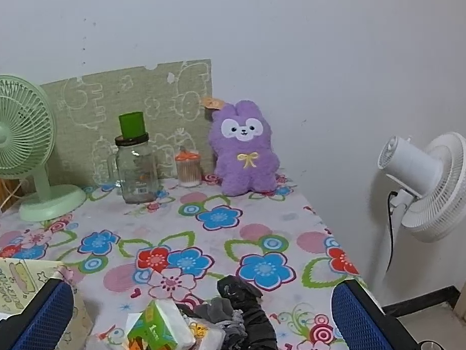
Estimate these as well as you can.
1. If a person has spotted the purple plush rabbit, is looking rightward in the picture the right advice for finding the green fan?
no
2. To put the purple plush rabbit on the opposite side of the green fan in the camera's view, should it be moved right or left?
left
